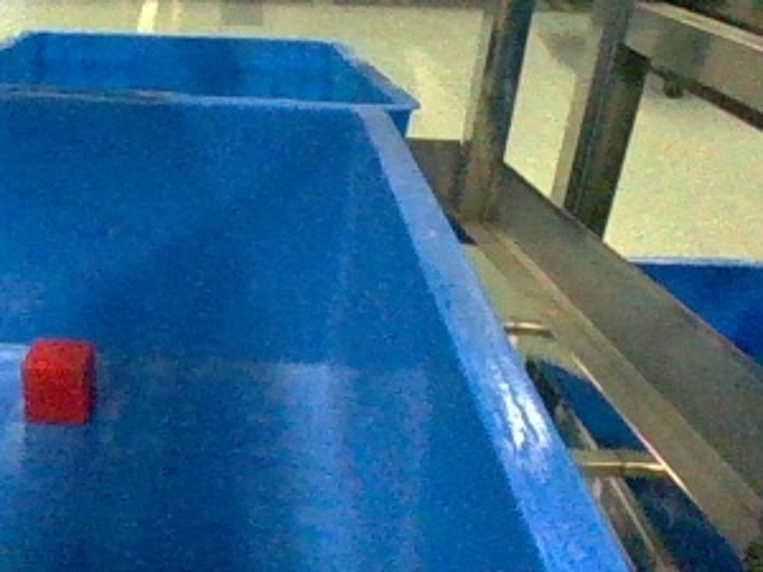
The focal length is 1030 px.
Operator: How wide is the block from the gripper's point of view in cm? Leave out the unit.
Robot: 4.0
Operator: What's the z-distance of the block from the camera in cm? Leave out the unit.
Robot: 55.6
